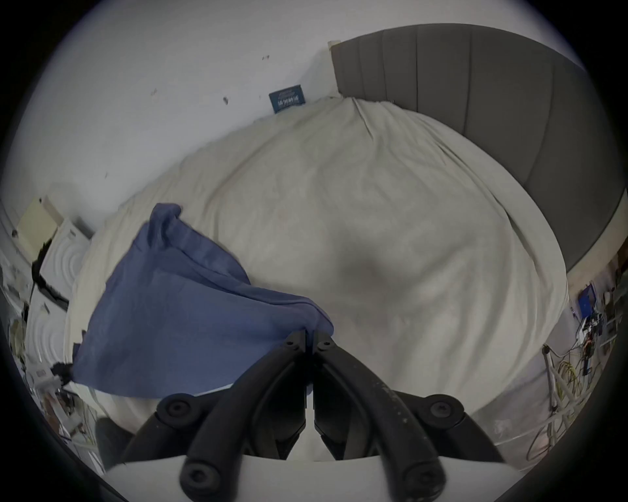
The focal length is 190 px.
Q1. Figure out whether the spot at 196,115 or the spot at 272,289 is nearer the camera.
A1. The spot at 272,289.

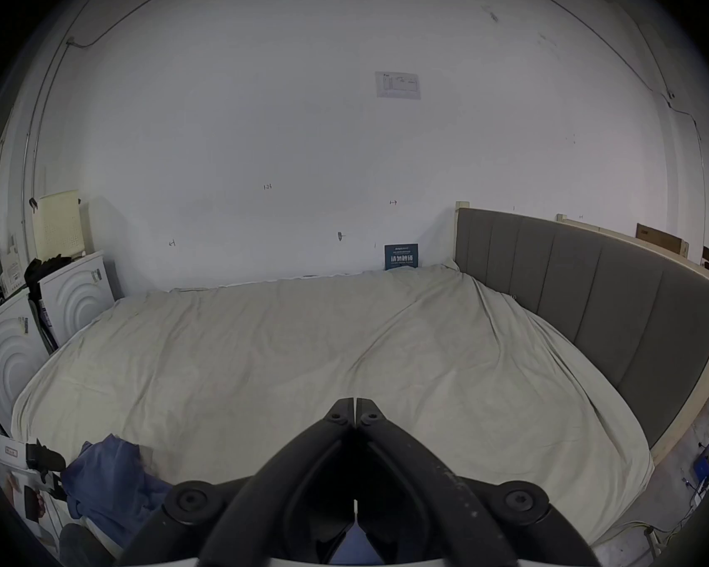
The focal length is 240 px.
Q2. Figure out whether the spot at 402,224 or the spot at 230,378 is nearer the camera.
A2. The spot at 230,378.

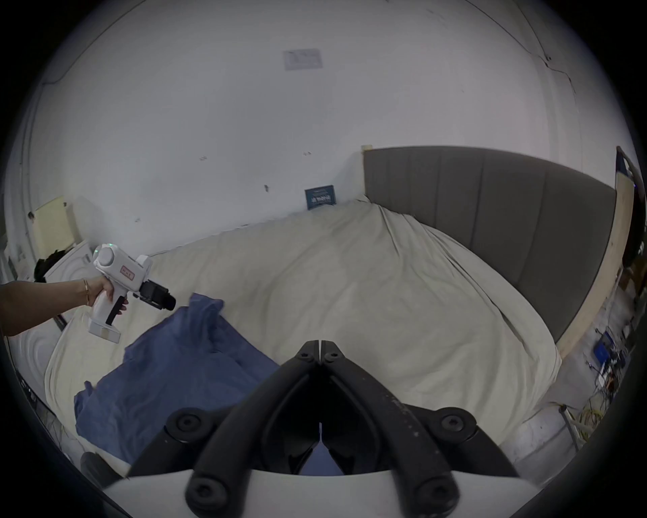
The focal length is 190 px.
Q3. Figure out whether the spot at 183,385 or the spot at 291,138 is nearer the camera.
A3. The spot at 183,385.

